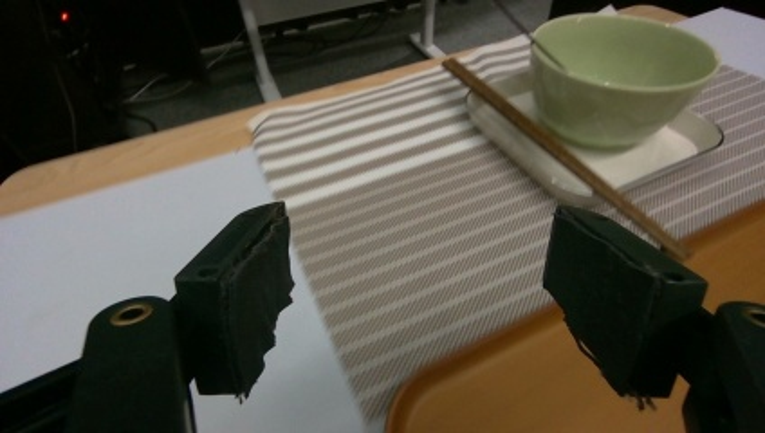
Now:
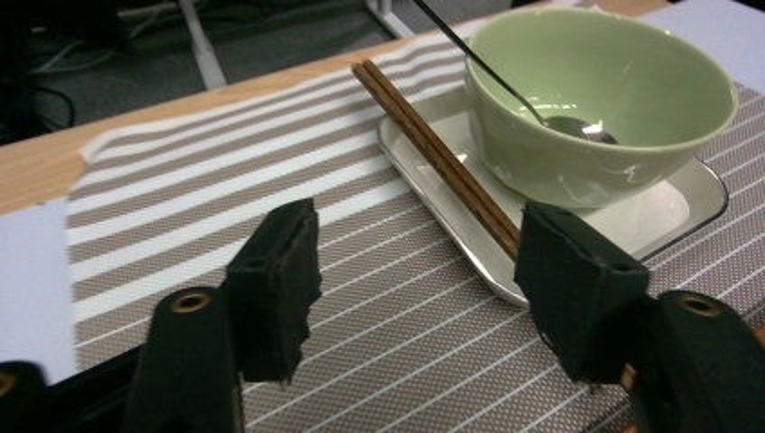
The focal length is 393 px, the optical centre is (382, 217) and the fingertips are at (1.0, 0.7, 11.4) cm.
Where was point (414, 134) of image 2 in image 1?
[493, 102]
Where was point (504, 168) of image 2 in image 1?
[559, 121]
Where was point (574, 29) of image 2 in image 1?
[605, 29]
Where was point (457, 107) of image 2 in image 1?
[520, 87]
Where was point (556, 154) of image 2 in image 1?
[596, 101]
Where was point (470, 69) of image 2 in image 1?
[534, 52]
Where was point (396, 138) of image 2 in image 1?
[479, 106]
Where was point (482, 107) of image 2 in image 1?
[545, 73]
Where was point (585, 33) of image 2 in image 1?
[612, 32]
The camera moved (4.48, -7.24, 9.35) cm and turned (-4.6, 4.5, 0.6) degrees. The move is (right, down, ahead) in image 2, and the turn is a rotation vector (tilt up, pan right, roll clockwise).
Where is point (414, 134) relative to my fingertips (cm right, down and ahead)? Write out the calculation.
In image 1: (493, 102)
Lens distortion: small
With the camera's turn undone = (493, 102) rotated by (4.6, -4.5, -0.6) degrees = (461, 68)
Shift in y = 68 - 134 = -66 px
Pixels from centre = 68 - 217 = -149 px
Depth = (focal length · move down - pixels from centre · move ahead) / shift = (393 · (-7.24) - (-149) · 9.35) / (-66) = (-2845.32 - (-1393.15)) / (-66) = -1452.17 / (-66) = 22.0 cm
Right of the camera = (x - centre x) · depth / focal length = (414 - 382) · 22.0 / 393 = 1.8 cm
Down from the camera = (y - centre y) · depth / focal length = (134 - 217) · 22.0 / 393 = -4.6 cm
Offset = (right, down, depth) - fingertips = (1.8, -4.6, 22.0) - (1.0, 0.7, 11.4) = (0.8, -5.3, 10.6) cm
Is that point where the fingertips would close? no
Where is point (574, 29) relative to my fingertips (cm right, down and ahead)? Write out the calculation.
In image 1: (605, 29)
Lens distortion: small
With the camera's turn undone = (605, 29) rotated by (4.6, -4.5, -0.6) degrees = (572, -5)
Shift in y = -5 - 29 = -34 px
Pixels from centre = -5 - 217 = -222 px
Depth = (focal length · move down - pixels from centre · move ahead) / shift = (393 · (-7.24) - (-222) · 9.35) / (-34) = (-2845.32 - (-2075.7)) / (-34) = -769.62 / (-34) = 22.6 cm
Right of the camera ≈ 11.2 cm
Down from the camera ≈ -10.9 cm
Offset = (right, down, depth) - fingertips = (11.2, -10.9, 22.6) - (1.0, 0.7, 11.4) = (10.2, -11.6, 11.2) cm
Is that point where the fingertips would close? no
